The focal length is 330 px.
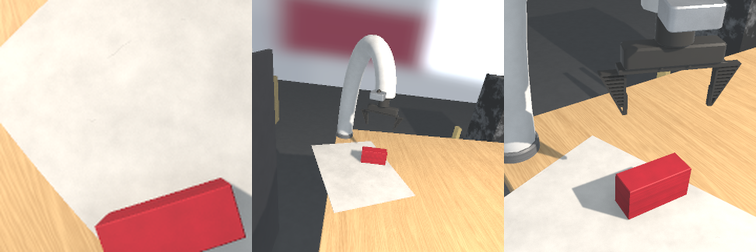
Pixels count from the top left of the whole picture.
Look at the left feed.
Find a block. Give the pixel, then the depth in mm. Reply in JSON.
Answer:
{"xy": [170, 227], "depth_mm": 236}

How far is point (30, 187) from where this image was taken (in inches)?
12.45

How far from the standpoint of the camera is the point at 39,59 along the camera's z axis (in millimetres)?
322

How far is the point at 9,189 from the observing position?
32.0cm

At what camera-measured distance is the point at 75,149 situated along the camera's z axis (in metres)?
0.311

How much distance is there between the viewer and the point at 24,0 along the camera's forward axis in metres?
0.331

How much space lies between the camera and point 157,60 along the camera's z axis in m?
0.305
